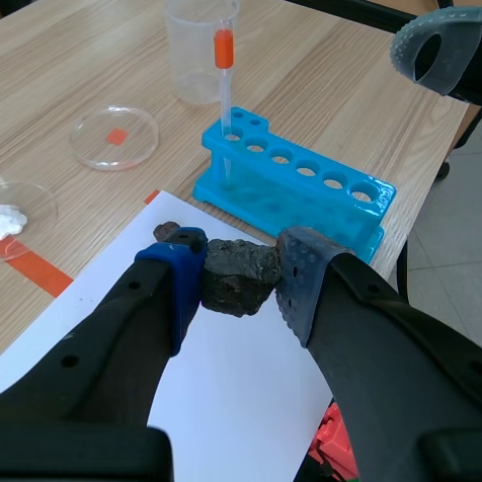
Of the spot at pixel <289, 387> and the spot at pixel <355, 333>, the spot at pixel <355, 333> is higher.
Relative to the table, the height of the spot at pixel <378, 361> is 19 cm.
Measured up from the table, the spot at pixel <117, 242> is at 0 cm.
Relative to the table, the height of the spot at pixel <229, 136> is 7 cm.
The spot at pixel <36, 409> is 21 cm above the table.
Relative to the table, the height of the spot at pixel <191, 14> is 8 cm.
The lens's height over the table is 28 cm.
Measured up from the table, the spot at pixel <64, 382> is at 21 cm.
